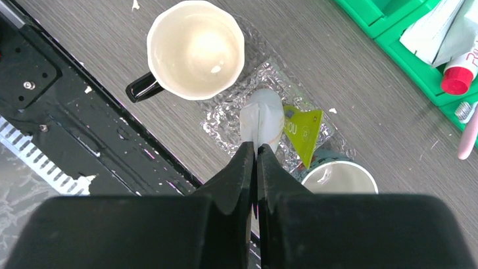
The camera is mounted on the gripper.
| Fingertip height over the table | 21.9 centimeters |
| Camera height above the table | 36.5 centimeters |
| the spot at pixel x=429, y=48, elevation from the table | 5.1 centimeters |
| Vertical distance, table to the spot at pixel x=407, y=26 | 6.1 centimeters |
